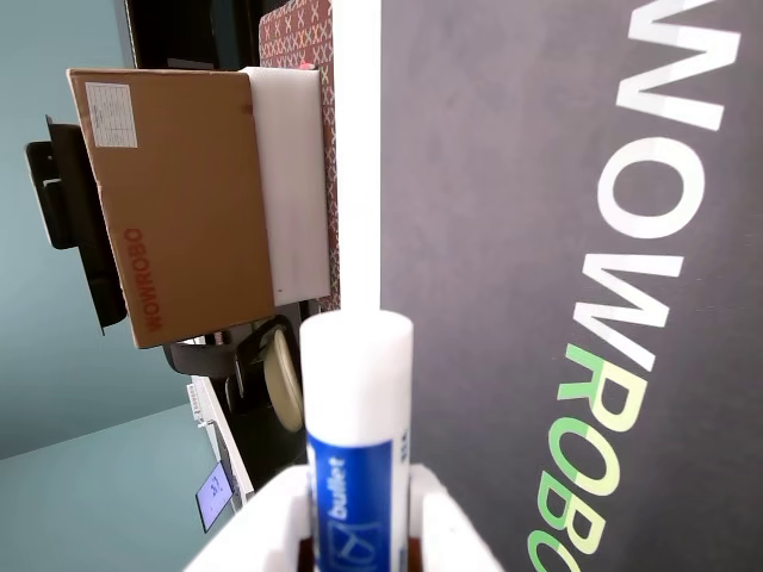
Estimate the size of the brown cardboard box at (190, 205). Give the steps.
True size ≈ 41.3 cm
Edges: (156, 70), (221, 328)
Apparent size = √((221 − 156)² + (328 − 70)²) = 266 px
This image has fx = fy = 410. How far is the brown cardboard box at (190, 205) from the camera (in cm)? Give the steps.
Depth = focal length × true size ÷ apparent size = 410 × 41.3 ÷ 266 = 63.7 cm
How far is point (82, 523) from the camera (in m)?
2.312
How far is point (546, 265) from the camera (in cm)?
21.1
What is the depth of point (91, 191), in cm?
60.0
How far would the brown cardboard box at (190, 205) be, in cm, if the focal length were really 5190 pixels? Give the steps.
Depth = focal length × true size ÷ apparent size = 5190 × 41.3 ÷ 266 = 805.8 cm
